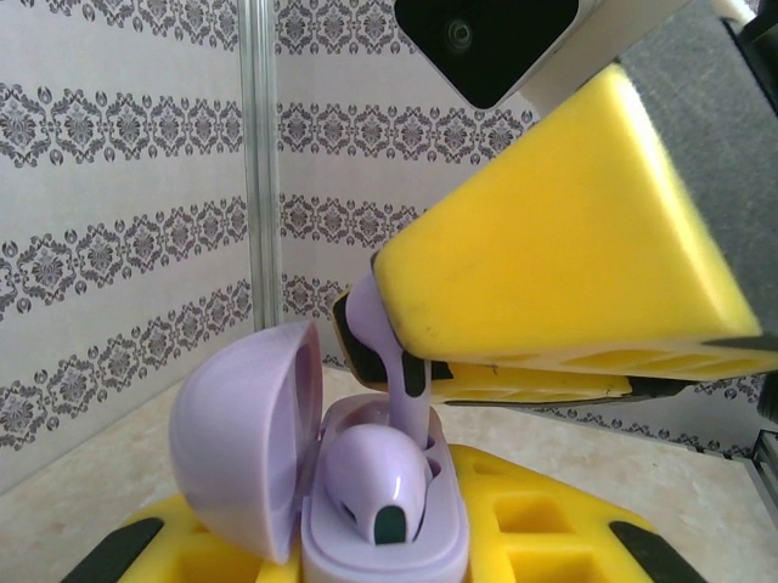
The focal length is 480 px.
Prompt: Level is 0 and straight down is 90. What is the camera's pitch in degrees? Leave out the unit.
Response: 20

